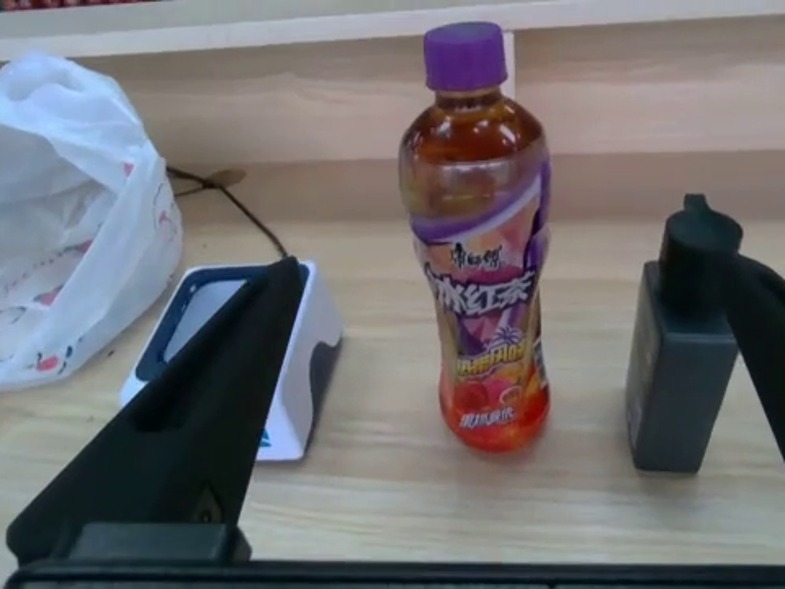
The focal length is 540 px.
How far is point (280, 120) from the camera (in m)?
0.62
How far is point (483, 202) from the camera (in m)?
0.20
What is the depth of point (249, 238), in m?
0.53
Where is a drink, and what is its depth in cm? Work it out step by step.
Pixel: (479, 246)
Edge pixels: (412, 237), (548, 237)
Apparent size = 548 − 412 = 136 px
True size ≈ 5.7 cm
Depth = focal length × true size / apparent size = 540 × 5.7 / 136 = 22.6 cm
